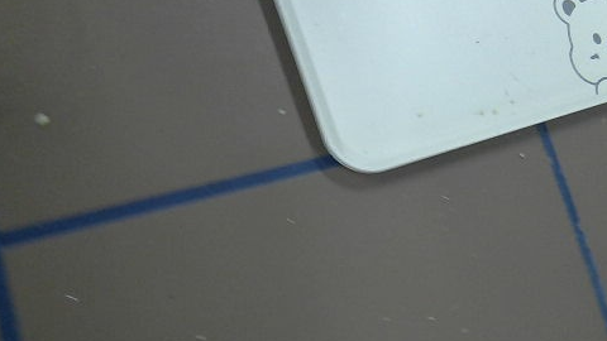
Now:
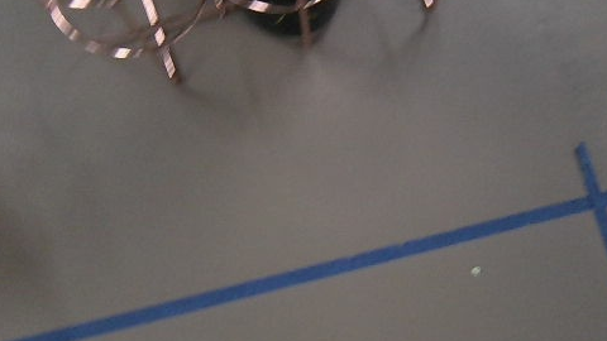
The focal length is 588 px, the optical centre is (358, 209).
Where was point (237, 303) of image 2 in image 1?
out of view
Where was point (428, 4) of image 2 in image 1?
out of view
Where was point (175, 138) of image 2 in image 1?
out of view
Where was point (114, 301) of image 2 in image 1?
out of view
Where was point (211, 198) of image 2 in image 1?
out of view
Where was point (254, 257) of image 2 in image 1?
out of view
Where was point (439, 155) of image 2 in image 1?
out of view
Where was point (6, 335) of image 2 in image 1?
out of view
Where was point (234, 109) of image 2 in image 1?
out of view
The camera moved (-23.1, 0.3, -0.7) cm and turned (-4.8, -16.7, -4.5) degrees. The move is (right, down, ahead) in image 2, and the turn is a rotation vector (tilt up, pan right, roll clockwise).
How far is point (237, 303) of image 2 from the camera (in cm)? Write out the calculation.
Match in image 1: out of view, so can't triangulate
Depth by eye ~ 35.7 cm
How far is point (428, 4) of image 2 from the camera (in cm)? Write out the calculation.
Match in image 1: out of view, so can't triangulate
Depth by eye ~ 39.4 cm
